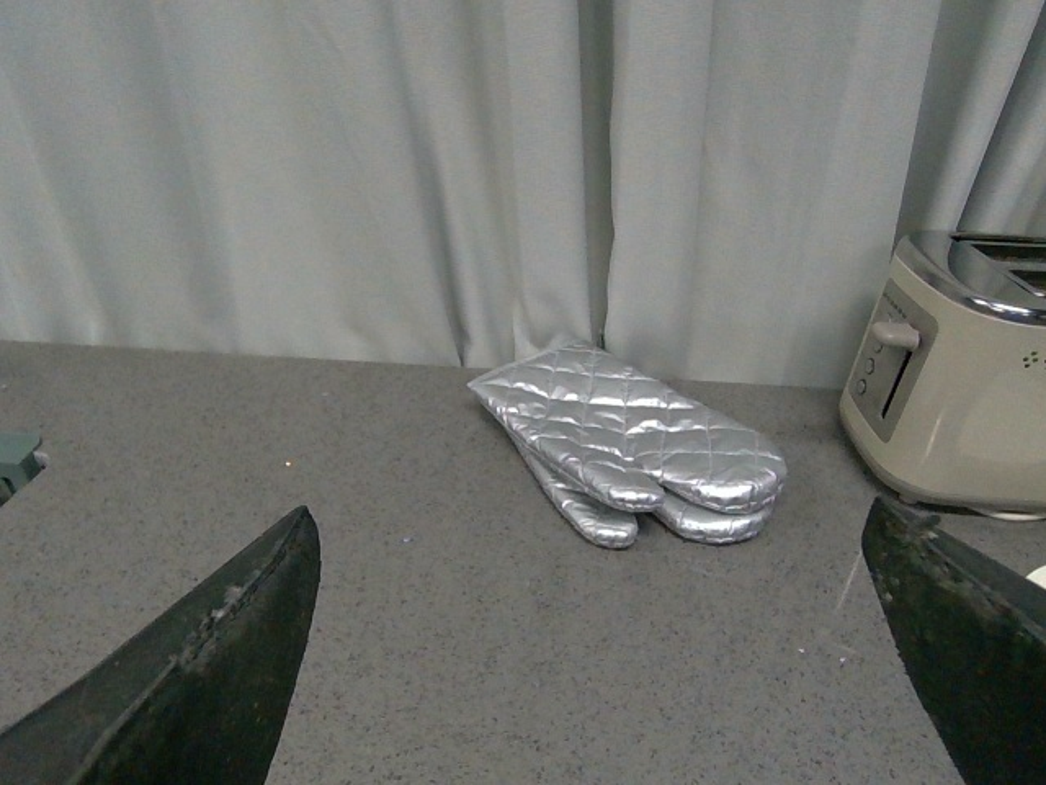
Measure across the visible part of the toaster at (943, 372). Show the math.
Real size ≈ 22.2 cm
Edge pixels: (943, 233), (943, 502)
Apparent size = 502 − 233 = 269 px
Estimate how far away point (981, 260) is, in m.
0.50
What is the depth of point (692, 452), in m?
0.52
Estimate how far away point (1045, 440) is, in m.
0.47
